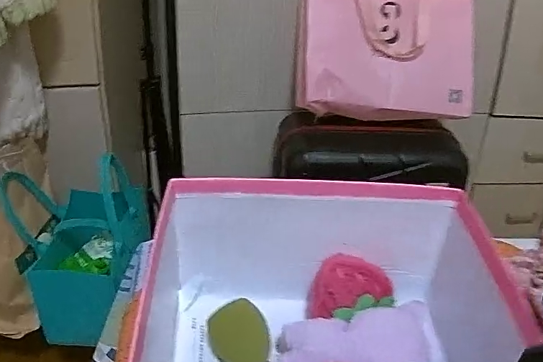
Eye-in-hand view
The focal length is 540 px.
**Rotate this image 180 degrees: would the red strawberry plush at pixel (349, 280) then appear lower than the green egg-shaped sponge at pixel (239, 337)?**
yes

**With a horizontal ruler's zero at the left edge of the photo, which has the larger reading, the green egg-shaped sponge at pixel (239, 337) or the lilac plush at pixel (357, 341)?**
the lilac plush

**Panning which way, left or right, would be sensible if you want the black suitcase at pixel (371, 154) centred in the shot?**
right

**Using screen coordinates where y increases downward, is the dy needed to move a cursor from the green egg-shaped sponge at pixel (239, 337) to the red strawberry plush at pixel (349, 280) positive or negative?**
negative

